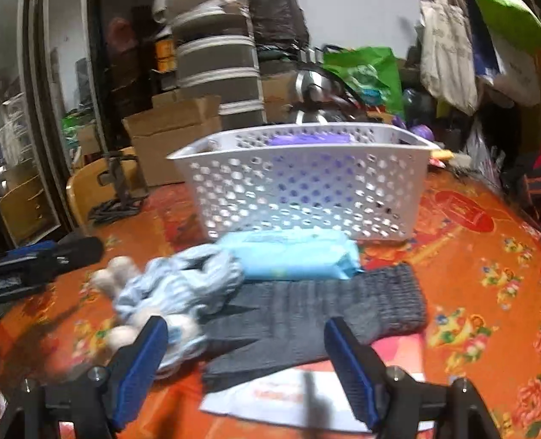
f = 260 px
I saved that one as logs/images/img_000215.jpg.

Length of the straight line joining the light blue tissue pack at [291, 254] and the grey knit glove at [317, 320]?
roughly 2.7 inches
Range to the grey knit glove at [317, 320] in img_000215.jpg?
roughly 6.6 inches
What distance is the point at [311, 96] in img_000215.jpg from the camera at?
roughly 19.8 inches
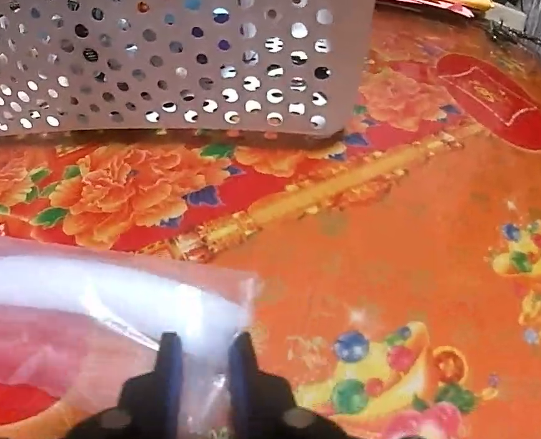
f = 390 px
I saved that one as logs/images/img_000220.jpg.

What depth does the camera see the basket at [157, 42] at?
roughly 6.5 inches
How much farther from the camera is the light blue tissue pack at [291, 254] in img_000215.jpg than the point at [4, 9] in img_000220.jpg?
3.3 inches
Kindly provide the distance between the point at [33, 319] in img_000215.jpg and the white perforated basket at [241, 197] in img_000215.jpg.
roughly 12.4 inches
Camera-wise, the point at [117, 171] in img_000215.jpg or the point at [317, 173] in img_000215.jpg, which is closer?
the point at [317, 173] in img_000215.jpg
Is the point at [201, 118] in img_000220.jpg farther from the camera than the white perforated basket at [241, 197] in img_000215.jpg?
no
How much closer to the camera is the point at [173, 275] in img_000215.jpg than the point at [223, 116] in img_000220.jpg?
1.2 inches
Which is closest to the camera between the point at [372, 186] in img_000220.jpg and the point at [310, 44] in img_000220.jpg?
the point at [310, 44] in img_000220.jpg
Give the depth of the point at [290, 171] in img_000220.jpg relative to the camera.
roughly 8.1 inches
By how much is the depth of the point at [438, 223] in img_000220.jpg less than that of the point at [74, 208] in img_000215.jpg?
11.6 inches
